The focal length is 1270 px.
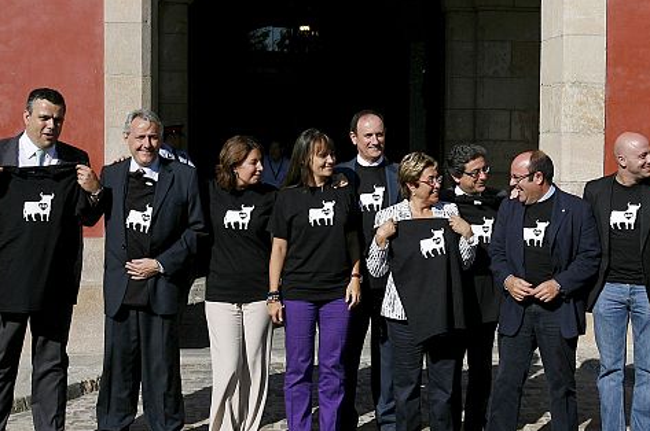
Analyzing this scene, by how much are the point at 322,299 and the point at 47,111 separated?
172cm

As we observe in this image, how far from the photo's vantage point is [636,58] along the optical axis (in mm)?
10325

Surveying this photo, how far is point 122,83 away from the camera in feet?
32.4

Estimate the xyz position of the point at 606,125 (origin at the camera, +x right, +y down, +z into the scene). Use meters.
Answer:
(2.32, -0.74, 10.29)

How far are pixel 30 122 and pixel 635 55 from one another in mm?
5574

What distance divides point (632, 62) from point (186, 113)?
321 inches

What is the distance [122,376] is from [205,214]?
97 centimetres

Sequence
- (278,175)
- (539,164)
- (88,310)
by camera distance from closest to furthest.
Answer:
(539,164), (88,310), (278,175)

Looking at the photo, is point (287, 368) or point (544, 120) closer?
point (287, 368)

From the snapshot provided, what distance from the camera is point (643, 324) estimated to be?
21.7 feet

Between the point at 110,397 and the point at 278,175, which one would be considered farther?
the point at 278,175

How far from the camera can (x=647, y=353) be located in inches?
262

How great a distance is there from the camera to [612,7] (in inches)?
404

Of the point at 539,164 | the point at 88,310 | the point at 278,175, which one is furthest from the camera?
the point at 278,175

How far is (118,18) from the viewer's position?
988 centimetres

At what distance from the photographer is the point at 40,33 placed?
32.4 feet

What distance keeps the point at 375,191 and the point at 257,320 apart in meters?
1.05

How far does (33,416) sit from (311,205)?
1.80 meters

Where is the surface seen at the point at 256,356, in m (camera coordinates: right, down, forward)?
(-0.37, 0.75, 6.83)

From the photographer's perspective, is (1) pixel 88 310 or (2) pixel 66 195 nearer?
(2) pixel 66 195

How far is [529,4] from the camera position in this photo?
1656cm

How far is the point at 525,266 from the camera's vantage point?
6572 millimetres

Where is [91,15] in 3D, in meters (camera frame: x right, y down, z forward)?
(-1.80, -1.55, 9.87)
